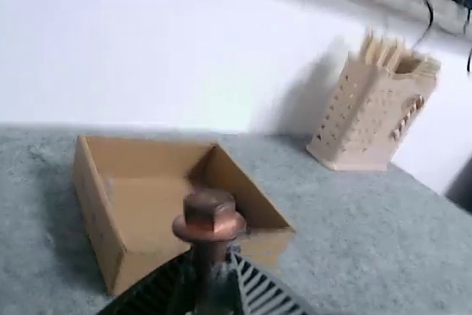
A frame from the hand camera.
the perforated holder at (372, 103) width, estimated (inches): 5.0
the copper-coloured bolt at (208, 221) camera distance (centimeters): 10.7
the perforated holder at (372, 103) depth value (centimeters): 52.8
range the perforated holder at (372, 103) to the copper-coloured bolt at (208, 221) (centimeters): 49.0
